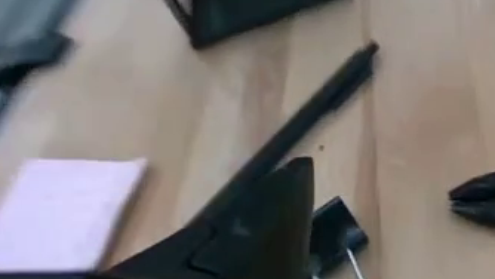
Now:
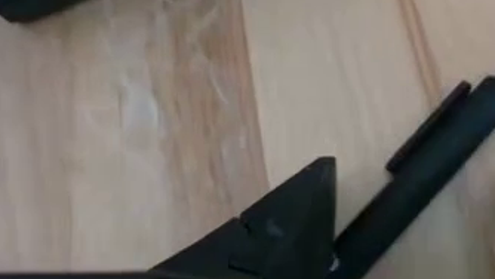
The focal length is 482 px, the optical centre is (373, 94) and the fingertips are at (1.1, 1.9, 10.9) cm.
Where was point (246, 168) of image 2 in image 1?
[273, 105]
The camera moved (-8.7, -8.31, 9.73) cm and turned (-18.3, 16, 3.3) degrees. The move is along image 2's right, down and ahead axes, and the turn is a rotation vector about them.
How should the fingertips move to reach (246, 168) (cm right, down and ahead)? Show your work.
Match in image 1: (273, 105)
Lens distortion: small
Without the rotation = (273, 105) rotated by (18.3, -16, -3.3) degrees = (106, -51)
Shift in y = -51 − 168 = -219 px
Pixels from centre = -51 − 94 = -145 px
Depth = (focal length × move down − pixels from centre × move ahead) ÷ shift = (482 × (-8.31) − (-145) × 9.73) ÷ (-219) = (-4005.42 − (-1410.85)) ÷ (-219) = -2594.57 ÷ (-219) = 11.8 cm
Right of the camera = (x − centre x) × depth ÷ focal length = (246 − 373) × 11.8 ÷ 482 = -3.1 cm
Down from the camera = (y − centre y) × depth ÷ focal length = (168 − 94) × 11.8 ÷ 482 = 1.8 cm
Offset = (right, down, depth) − fingertips = (-3.1, 1.8, 11.8) − (1.1, 1.9, 10.9) = (-4.2, -0.1, 0.9) cm
If I closed now, would that point be between the fingertips? maybe
